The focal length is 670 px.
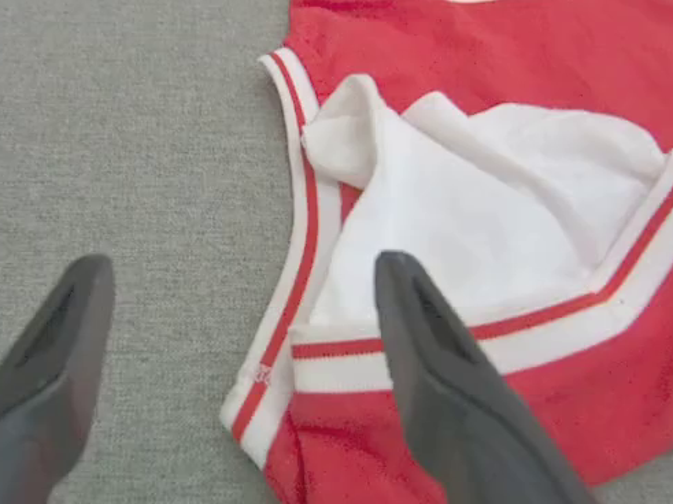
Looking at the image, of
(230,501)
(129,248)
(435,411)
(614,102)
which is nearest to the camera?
(435,411)

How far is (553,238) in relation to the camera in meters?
0.210

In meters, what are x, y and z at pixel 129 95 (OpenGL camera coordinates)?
(-0.081, 0.062, -0.252)

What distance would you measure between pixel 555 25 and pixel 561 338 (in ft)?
0.600

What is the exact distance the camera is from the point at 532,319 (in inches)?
7.48

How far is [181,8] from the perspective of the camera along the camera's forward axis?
11.76 inches

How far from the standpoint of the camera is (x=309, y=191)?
228 mm

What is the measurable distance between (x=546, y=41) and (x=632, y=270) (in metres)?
0.142

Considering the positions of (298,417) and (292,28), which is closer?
(298,417)

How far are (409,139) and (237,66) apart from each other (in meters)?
0.092

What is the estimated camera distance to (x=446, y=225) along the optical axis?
0.205 meters

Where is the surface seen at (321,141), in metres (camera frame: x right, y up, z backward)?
(-0.006, 0.038, -0.232)

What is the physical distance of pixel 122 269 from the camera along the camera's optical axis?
203 millimetres

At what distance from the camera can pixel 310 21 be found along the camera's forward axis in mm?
295

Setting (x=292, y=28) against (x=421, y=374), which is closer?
(x=421, y=374)

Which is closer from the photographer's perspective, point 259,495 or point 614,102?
point 259,495

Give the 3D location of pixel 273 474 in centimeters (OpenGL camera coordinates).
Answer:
(-1.6, -5.6, -17.1)

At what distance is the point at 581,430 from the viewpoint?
7.16 inches

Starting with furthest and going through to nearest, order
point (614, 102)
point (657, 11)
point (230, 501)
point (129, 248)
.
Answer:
1. point (657, 11)
2. point (614, 102)
3. point (129, 248)
4. point (230, 501)

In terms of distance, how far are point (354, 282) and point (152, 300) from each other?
2.40 inches

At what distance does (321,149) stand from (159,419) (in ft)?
0.346

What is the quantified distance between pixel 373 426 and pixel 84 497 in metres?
0.075

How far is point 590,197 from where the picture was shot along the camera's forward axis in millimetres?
223
